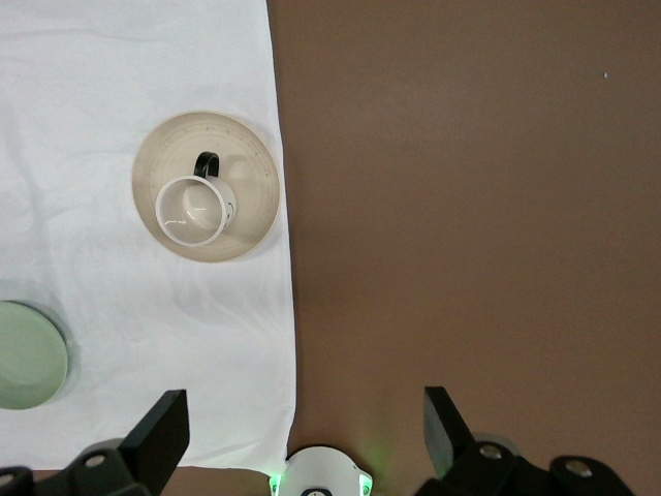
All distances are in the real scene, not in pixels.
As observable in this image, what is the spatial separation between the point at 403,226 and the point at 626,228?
0.345 meters

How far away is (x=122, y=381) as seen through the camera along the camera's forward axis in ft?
2.265

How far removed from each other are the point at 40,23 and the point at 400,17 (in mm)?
515

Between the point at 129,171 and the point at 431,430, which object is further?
the point at 129,171

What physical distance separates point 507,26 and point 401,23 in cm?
14.9

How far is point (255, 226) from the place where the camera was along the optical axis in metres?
0.615

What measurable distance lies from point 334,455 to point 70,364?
19.14 inches

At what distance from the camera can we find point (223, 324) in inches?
26.00

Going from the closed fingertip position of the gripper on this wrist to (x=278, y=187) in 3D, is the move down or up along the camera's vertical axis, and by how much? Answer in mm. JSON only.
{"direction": "up", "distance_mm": 153}

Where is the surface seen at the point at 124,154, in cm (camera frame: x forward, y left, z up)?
(60.6, 31.9, 14.5)

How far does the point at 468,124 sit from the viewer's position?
1.925ft

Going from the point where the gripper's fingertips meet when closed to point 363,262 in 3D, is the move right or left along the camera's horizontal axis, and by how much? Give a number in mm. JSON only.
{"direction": "right", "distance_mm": 58}

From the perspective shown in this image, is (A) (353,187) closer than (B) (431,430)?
No

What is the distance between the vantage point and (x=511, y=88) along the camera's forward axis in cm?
57.4

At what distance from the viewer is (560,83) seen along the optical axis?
57.0cm

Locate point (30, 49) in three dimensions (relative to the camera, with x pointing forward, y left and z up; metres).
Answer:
(0.579, 0.441, 0.293)

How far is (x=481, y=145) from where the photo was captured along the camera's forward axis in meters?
0.593

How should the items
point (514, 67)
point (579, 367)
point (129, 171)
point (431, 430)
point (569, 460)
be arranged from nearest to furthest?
1. point (569, 460)
2. point (431, 430)
3. point (514, 67)
4. point (129, 171)
5. point (579, 367)

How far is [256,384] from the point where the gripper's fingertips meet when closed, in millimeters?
561

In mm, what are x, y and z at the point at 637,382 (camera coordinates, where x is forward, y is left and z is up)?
(669, -515, -225)

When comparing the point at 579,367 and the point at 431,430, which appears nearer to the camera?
the point at 431,430

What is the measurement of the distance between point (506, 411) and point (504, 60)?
0.568 m

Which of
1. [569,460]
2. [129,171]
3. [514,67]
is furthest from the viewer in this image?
[129,171]

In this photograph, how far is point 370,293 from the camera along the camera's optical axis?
25.52 inches

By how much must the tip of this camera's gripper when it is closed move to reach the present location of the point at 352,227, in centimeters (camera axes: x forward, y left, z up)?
(46.2, -4.1, 9.4)

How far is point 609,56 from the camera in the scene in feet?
1.841

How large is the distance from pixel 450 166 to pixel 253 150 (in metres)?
0.296
